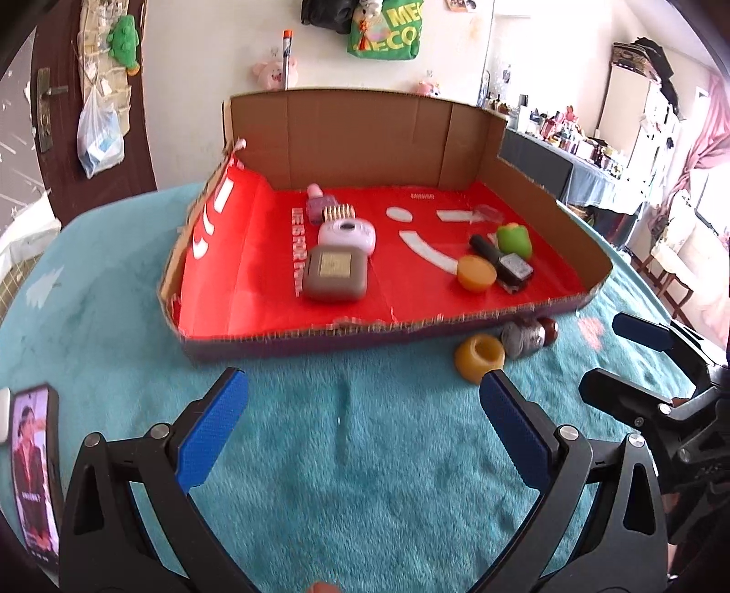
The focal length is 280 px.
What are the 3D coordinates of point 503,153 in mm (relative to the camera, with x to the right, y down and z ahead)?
(777, -765, 1280)

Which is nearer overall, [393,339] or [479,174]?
[393,339]

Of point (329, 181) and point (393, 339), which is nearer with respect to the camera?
point (393, 339)

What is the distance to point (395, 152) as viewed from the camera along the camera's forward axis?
1.132 feet

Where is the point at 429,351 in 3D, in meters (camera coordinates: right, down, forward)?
(0.047, 0.043, 0.193)

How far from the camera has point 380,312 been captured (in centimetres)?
21.0

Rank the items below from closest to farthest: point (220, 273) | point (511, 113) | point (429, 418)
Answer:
point (429, 418)
point (220, 273)
point (511, 113)

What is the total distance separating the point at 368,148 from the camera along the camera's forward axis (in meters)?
0.334

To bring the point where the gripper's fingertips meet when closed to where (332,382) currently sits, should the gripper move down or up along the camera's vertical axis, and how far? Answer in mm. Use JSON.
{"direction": "down", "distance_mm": 22}

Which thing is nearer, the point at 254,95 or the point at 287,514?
the point at 287,514

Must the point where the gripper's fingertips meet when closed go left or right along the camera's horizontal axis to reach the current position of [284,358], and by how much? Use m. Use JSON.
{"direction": "left", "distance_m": 0.051}

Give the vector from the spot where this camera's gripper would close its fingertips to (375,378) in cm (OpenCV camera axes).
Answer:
(0.9, 2.1, 4.5)

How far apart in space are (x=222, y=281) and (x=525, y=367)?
0.792 feet

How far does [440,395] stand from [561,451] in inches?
4.55

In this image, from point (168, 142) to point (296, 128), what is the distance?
1.255 meters

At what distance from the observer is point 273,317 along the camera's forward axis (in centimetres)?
19.7

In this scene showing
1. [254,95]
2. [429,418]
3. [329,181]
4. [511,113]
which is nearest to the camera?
[429,418]

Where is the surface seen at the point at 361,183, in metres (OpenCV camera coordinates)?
(-0.002, -0.149, 0.369)

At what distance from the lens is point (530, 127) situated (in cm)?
126.8

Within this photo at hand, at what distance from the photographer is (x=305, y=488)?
0.394 ft

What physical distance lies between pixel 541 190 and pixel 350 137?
0.245 m

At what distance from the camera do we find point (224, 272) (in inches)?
7.81

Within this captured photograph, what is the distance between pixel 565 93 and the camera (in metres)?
1.226

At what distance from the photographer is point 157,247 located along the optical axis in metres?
0.251

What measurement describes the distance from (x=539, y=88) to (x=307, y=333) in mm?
2099

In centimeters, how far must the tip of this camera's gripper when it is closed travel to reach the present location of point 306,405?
5.4

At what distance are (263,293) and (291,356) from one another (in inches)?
2.41
